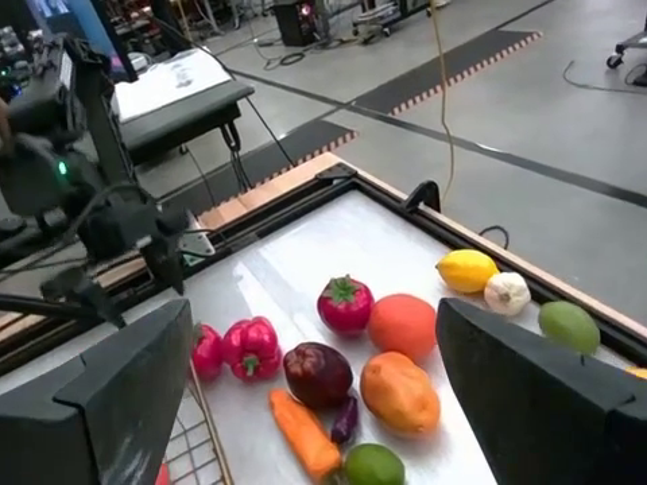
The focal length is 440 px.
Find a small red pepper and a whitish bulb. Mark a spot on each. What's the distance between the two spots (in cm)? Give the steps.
Small red pepper: at (250, 342), depth ≈ 52.0 cm
Whitish bulb: at (507, 291), depth ≈ 49.1 cm
Offset across the image ≈ 30.0 cm
Depth offset = 52.0 - 49.1 = 2.9 cm
Straight-line distance = √(offset across the image² + depth offset²) = √(30.0² + 2.9²) = 30.1 cm
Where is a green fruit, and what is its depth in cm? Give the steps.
Pixel: (372, 464)
Edge pixels: (344, 464), (402, 464)
Size in pixels = 402 - 344 = 58 px
Physical size ≈ 5.2 cm
Distance = focal length · physical size / size in pixels = 440 · 5.2 / 58 = 39.4 cm
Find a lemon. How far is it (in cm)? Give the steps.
Pixel: (465, 267)
Edge pixels: (449, 286), (483, 253)
Size in pixels = √((483 - 449)² + (286 - 253)²) = 47 px
Physical size ≈ 5.7 cm
Distance = focal length · physical size / size in pixels = 440 · 5.7 / 47 = 53.4 cm
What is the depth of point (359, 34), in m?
5.365
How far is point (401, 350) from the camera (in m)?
0.471
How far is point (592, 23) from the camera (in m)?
3.585
